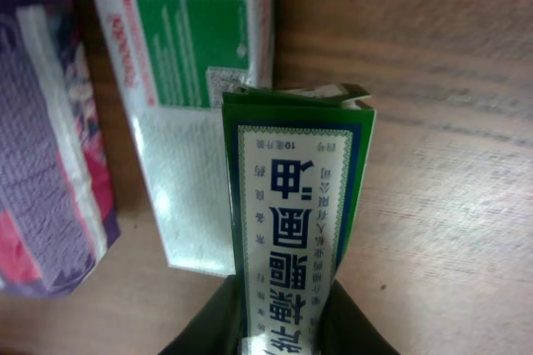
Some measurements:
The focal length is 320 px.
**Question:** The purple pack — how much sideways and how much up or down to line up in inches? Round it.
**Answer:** It needs 4 inches to the left and 0 inches up.

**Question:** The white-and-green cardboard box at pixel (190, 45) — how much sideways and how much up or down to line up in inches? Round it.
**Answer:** It needs 1 inch to the left and 3 inches up.

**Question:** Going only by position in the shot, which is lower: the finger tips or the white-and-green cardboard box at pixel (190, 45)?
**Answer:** The finger tips are lower in the shot.

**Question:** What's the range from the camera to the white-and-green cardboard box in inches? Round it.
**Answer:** Its depth is about 4 inches.

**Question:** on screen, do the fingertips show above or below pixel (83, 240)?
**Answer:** The fingertips appear below pixel (83, 240) in the photo.

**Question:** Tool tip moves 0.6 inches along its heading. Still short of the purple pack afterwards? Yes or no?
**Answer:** yes

